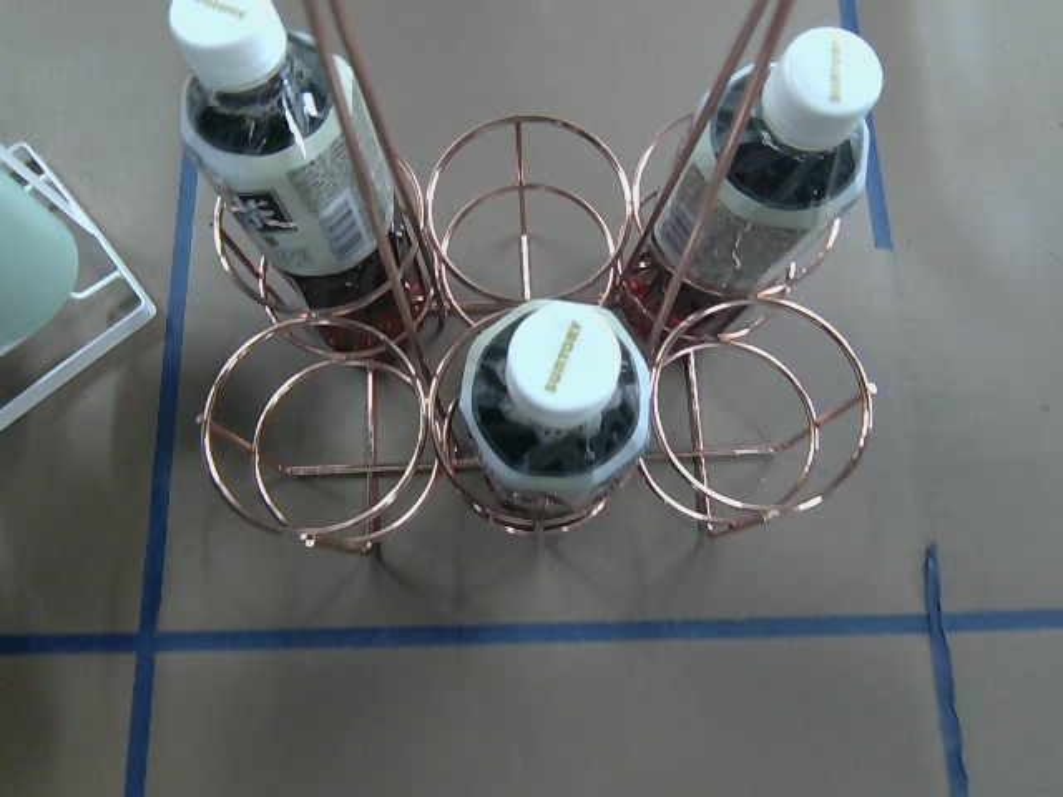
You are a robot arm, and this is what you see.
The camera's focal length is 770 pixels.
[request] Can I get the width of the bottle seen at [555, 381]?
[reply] approx. 5.9 centimeters
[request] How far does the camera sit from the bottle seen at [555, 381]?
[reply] approx. 20.0 centimeters
